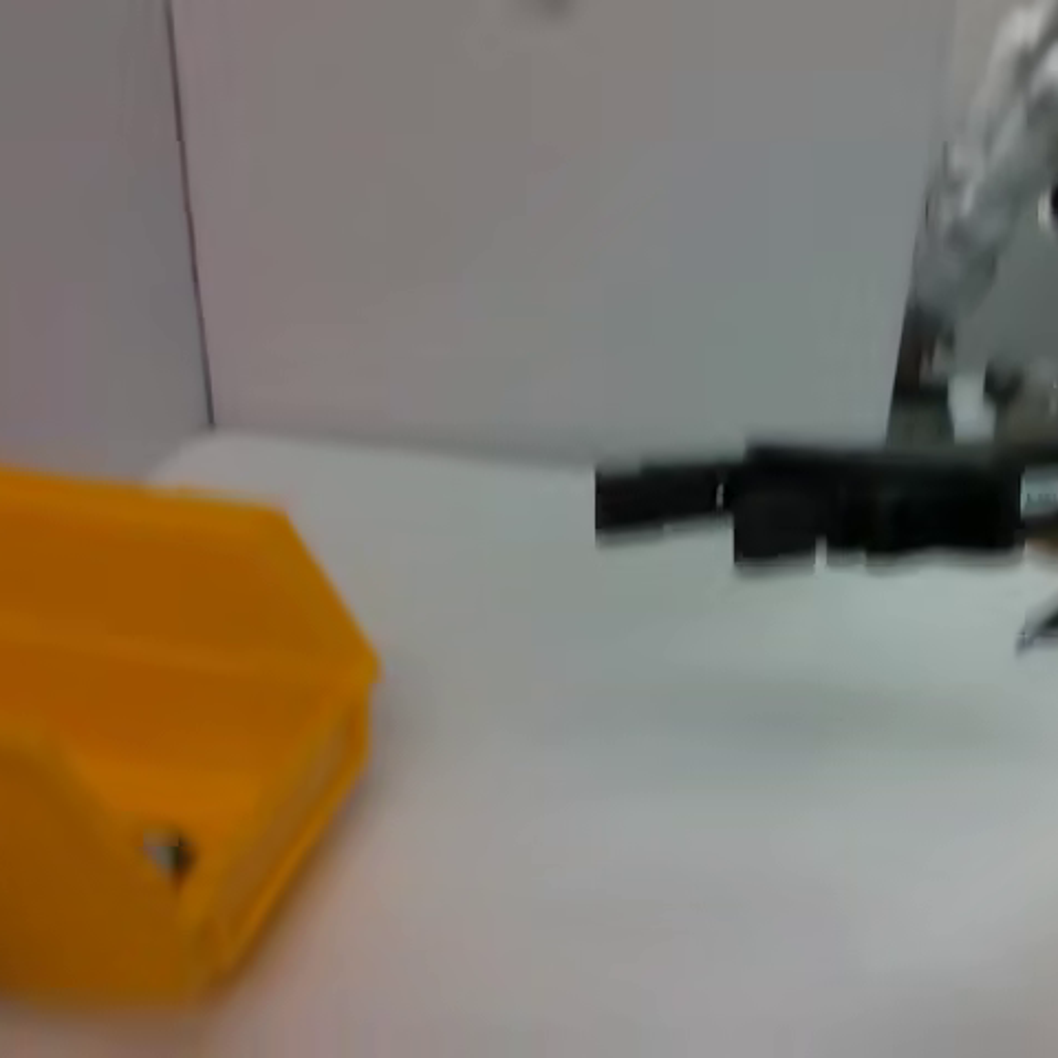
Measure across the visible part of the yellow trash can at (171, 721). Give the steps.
Real span ≈ 16.7 cm
Endpoints: (171, 492), (171, 1003)
Span in the image = 1003 - 492 = 511 px
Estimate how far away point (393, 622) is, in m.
0.625
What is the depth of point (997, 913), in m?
0.472
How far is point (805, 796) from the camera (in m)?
0.525
